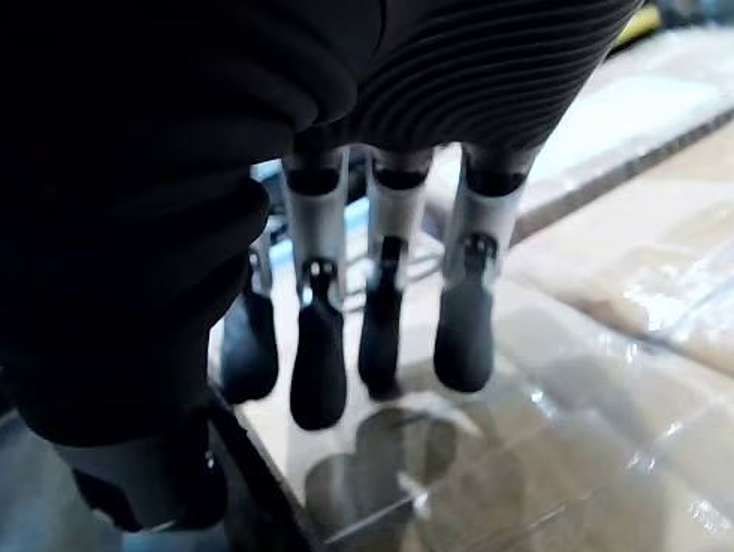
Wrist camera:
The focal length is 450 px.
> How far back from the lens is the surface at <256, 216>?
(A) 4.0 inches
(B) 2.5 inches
B
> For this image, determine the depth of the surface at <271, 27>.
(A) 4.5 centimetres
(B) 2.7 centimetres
A
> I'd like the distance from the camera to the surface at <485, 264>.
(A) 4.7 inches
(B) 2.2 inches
A
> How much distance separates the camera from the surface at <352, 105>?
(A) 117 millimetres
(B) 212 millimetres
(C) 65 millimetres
C
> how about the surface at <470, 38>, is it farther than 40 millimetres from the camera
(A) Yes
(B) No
A
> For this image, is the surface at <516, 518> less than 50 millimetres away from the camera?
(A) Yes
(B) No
B
